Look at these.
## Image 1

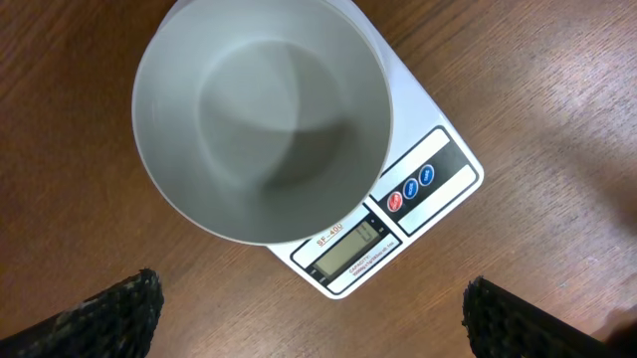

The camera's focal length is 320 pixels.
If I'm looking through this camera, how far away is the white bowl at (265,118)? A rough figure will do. 192 millimeters
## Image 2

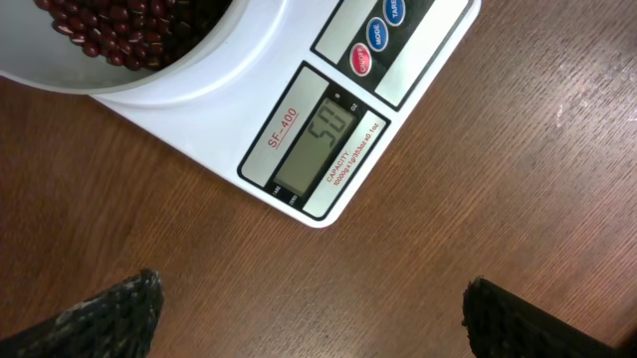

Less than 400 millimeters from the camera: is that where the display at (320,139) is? yes
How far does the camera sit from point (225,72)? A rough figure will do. 151 millimeters
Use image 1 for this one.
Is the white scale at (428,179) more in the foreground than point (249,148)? no
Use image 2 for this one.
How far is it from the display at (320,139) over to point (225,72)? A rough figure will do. 57 millimeters
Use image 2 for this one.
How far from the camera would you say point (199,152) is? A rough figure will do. 168 millimeters
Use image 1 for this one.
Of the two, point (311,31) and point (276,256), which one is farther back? point (276,256)
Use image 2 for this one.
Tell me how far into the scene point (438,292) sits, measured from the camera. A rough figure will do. 210 millimeters
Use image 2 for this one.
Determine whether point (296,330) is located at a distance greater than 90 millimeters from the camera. yes
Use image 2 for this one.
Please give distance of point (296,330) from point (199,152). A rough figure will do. 133 millimeters
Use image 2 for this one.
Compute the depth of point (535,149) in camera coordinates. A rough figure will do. 191 millimeters
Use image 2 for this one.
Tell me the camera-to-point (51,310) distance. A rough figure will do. 213 millimeters
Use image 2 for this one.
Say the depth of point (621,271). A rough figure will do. 207 millimeters
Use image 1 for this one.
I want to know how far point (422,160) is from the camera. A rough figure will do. 224 millimeters
